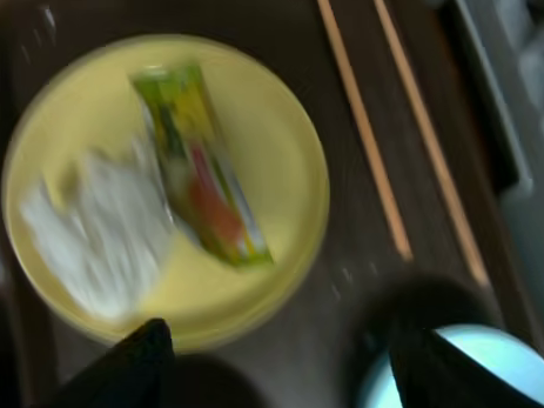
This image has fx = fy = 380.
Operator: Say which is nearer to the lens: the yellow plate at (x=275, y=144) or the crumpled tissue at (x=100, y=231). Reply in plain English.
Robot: Going with the crumpled tissue.
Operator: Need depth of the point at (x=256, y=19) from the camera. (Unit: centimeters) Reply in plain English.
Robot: The depth is 26.8 cm.
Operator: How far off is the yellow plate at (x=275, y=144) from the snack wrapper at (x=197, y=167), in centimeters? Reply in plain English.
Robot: ~5.3 cm
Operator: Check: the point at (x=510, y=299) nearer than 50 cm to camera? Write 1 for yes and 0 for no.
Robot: 1
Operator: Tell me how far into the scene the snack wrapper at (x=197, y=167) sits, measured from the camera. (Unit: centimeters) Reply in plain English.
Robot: It's roughly 22.9 cm from the lens.
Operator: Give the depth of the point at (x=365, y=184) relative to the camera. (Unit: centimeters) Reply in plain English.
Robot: The depth is 25.2 cm.
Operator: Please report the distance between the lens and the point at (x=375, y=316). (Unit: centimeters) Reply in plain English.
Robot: Approximately 23.7 cm.
